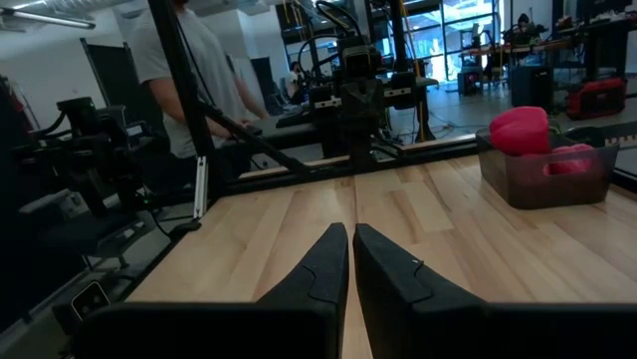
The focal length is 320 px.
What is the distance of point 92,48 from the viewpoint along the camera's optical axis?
288.3cm

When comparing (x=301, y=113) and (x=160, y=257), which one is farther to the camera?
(x=301, y=113)

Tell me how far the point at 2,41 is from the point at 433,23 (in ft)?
16.640

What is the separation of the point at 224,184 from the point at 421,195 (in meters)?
0.478

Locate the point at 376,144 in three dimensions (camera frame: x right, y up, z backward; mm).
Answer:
(138, 93, -807)

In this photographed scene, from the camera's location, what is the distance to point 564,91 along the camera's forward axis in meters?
4.065

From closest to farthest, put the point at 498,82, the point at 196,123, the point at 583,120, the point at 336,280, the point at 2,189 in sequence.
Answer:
the point at 336,280 < the point at 196,123 < the point at 2,189 < the point at 583,120 < the point at 498,82

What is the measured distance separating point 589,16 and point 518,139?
4714 millimetres

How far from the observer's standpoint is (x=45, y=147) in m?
0.593

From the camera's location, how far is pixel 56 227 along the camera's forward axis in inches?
72.31

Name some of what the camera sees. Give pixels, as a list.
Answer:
- person (214, 66)

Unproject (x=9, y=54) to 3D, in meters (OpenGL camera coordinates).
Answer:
(-3.310, 1.350, -3.414)

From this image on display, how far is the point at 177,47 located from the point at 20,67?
162.95 inches

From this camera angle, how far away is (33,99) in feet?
11.479

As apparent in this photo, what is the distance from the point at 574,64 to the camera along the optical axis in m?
3.925

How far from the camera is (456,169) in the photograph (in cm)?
67.0

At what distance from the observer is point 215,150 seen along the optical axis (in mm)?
778

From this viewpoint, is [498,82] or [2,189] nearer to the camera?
[2,189]
